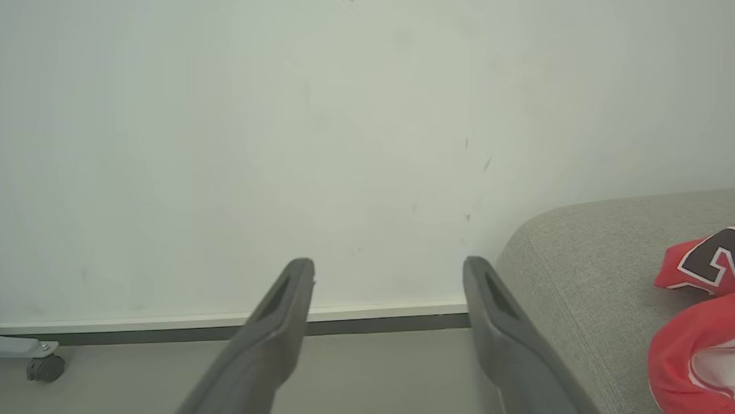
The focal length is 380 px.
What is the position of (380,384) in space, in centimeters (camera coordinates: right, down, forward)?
(2.2, 31.7, 63.8)

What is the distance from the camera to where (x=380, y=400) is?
0.61 metres

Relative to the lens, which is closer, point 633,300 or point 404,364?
point 633,300

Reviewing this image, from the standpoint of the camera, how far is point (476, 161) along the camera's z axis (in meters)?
0.58

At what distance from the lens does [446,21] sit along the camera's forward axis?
512 mm

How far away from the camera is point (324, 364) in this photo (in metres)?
0.70

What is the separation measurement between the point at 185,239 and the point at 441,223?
461 millimetres

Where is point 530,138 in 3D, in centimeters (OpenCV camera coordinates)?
(24.2, -10.2, 55.4)

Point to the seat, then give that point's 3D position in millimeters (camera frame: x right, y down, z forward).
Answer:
(587, 275), at (210, 64, 333)

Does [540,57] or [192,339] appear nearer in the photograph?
[540,57]

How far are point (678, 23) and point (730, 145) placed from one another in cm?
20.6

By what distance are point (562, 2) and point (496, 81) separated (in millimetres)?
118

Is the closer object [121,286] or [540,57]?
[540,57]

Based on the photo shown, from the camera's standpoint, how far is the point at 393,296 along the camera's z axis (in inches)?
27.72

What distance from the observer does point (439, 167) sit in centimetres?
59.1

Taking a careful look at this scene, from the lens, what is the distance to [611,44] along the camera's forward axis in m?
0.49

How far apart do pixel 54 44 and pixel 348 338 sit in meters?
0.67

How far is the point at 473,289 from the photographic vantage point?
0.09 m
